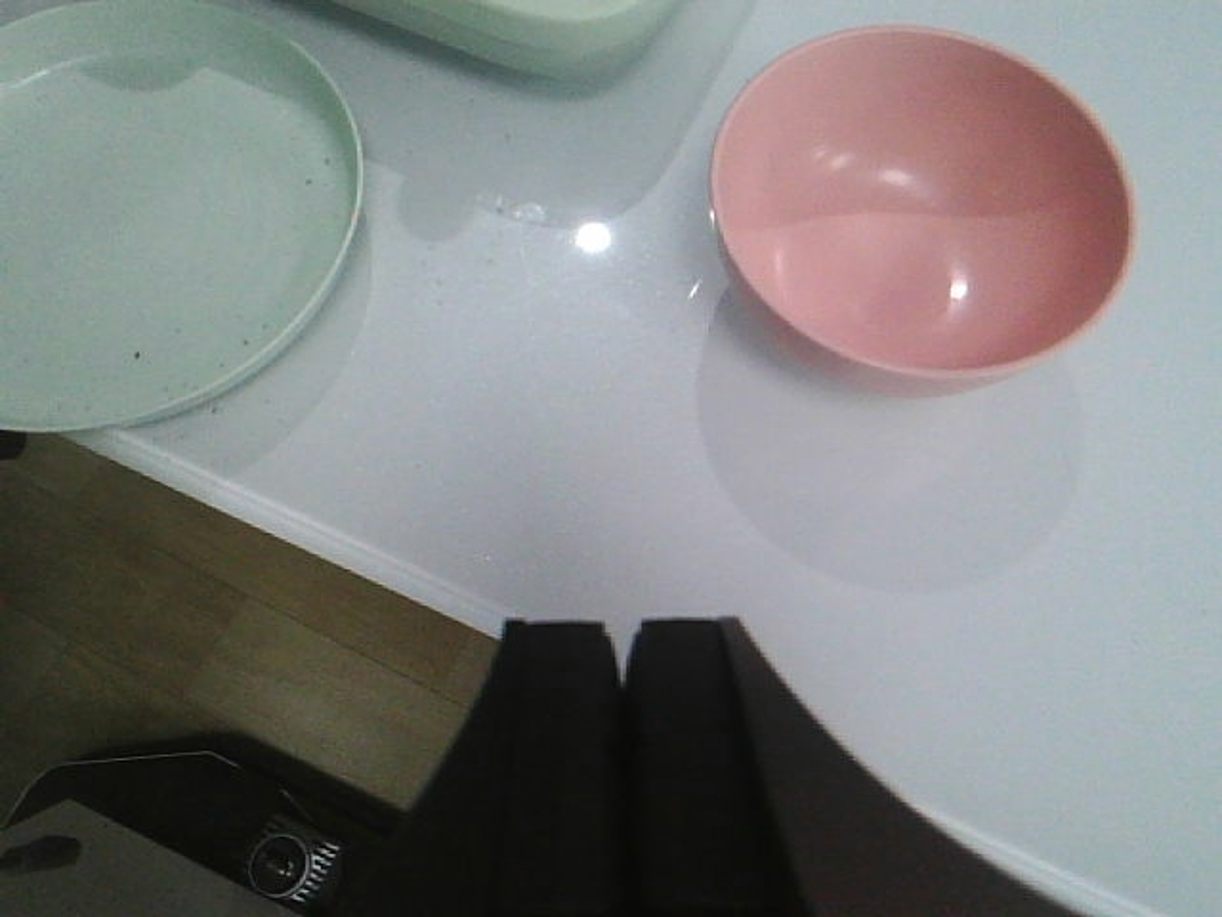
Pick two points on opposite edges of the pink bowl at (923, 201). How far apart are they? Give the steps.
Real size ≈ 13.3 cm
Edges: (730, 109), (1108, 297)
Apparent size = sqrt((1108 - 730)^2 + (297 - 109)^2) = 422 px
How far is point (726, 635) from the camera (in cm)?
10.4
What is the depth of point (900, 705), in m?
0.299
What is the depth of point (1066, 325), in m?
0.280
